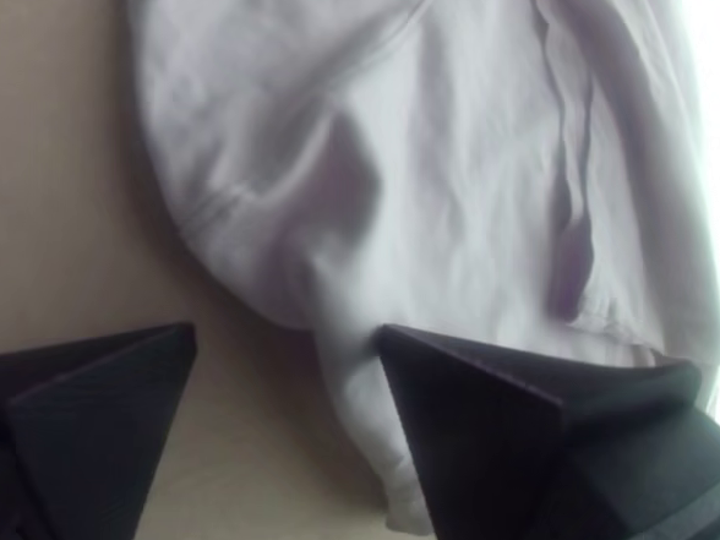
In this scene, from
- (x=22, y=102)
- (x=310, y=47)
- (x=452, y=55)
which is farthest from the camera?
(x=452, y=55)

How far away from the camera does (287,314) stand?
0.123 meters

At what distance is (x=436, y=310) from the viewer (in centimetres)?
14.0

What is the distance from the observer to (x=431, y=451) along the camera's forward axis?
82mm

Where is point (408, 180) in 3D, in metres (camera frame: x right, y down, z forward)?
(0.016, -0.029, 0.135)

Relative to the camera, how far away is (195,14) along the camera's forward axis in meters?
0.117

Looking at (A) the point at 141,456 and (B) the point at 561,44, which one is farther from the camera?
(B) the point at 561,44

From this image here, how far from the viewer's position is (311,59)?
132 millimetres

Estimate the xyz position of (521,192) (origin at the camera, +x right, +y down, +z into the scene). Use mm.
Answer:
(65, -29, 158)

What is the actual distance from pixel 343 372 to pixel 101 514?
70mm

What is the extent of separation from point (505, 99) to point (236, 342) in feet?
0.475

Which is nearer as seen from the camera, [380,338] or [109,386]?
[109,386]

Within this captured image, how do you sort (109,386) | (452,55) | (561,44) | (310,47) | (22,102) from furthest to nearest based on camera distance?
(561,44) → (452,55) → (310,47) → (22,102) → (109,386)

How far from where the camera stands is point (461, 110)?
15.3 cm

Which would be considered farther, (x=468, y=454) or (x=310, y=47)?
(x=310, y=47)

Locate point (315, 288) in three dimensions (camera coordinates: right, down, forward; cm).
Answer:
(-1.1, 0.5, 10.5)

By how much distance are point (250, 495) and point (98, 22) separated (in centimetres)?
17.3

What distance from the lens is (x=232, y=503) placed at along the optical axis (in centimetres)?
12.6

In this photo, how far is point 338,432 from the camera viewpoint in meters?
0.142

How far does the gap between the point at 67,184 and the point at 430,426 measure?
119 millimetres

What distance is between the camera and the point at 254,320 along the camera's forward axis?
0.425 ft

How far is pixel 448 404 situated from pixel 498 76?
0.493ft

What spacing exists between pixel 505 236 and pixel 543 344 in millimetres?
50
